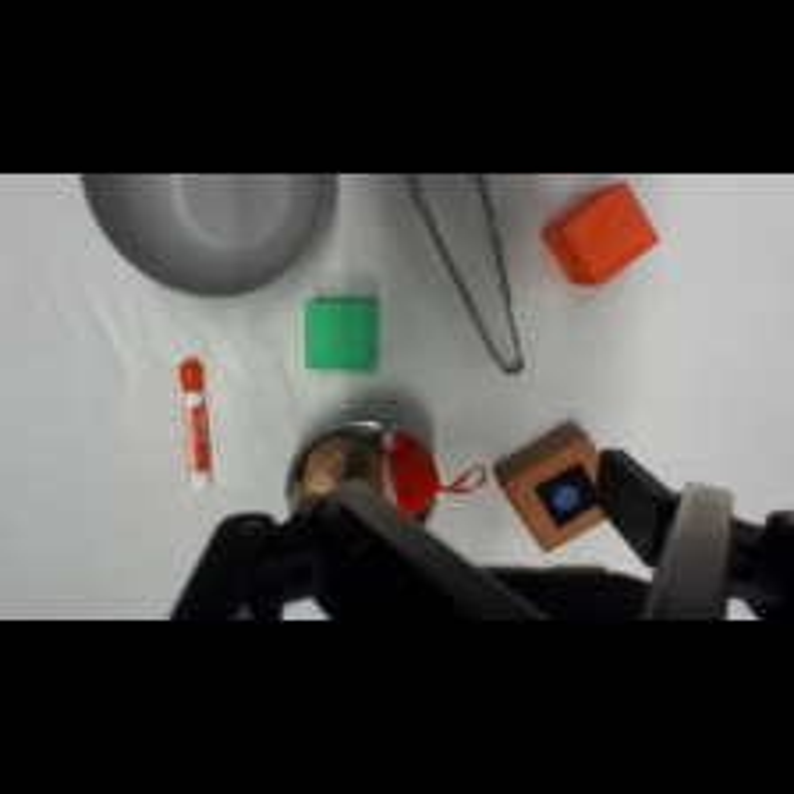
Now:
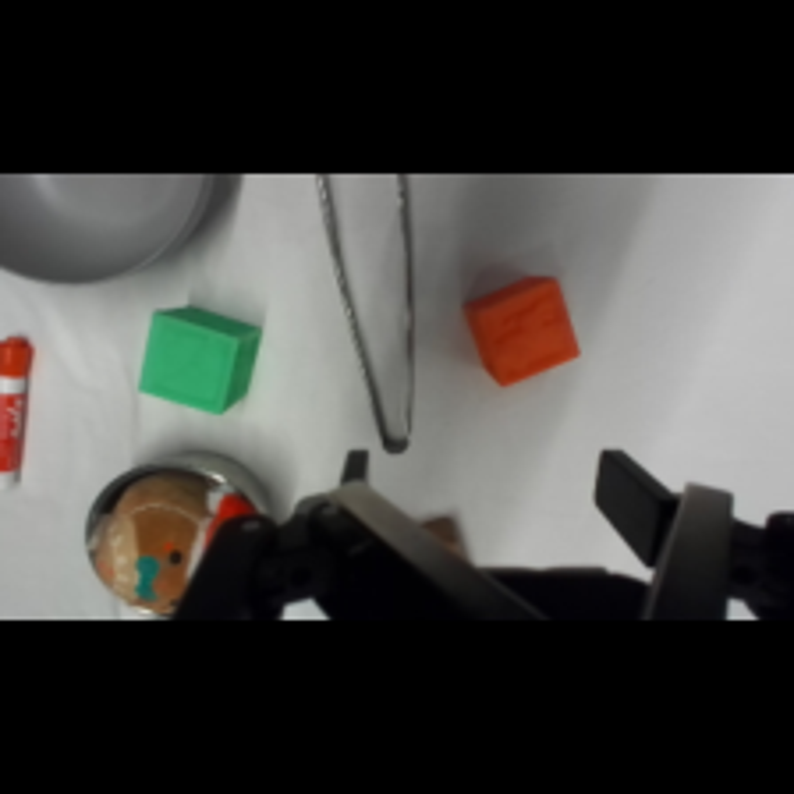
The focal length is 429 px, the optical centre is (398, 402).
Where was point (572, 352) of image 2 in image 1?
[653, 240]
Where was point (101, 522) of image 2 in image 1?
[295, 487]
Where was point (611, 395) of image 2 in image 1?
[689, 276]
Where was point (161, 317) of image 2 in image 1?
[311, 303]
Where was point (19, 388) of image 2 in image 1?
[200, 400]
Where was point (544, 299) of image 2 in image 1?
[618, 201]
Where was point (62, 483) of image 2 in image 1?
[245, 473]
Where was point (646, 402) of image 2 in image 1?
[723, 273]
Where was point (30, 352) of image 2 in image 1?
[200, 370]
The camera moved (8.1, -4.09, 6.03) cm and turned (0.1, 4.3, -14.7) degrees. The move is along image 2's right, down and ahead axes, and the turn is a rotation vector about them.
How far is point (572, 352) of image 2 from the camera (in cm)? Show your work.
In image 1: (653, 240)
Lens distortion: small
With the camera's turn undone = (653, 240) rotated by (-0.1, -4.3, 14.7) degrees = (642, 311)
Disparity in x = 642 − 572 = 70 px
Pixels from centre = 642 − 398 = 244 px
Depth = (focal length × move right − pixels from centre × move ahead) ÷ disparity = (429 × 8.1 − 244 × 6.03) ÷ 70 = (3474.9 − 1471.32) ÷ 70 = 2003.58 ÷ 70 = 28.6 cm
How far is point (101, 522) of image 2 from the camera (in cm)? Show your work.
In image 1: (295, 487)
Lens distortion: small
With the camera's turn undone = (295, 487) rotated by (-0.1, -4.3, 14.7) degrees = (242, 456)
Disparity in x = 242 − 101 = 141 px
Pixels from centre = 242 − 398 = -156 px
Depth = (focal length × move right − pixels from centre × move ahead) ÷ disparity = (429 × 8.1 − (-156) × 6.03) ÷ 141 = (3474.9 − (-940.68)) ÷ 141 = 4415.58 ÷ 141 = 31.3 cm
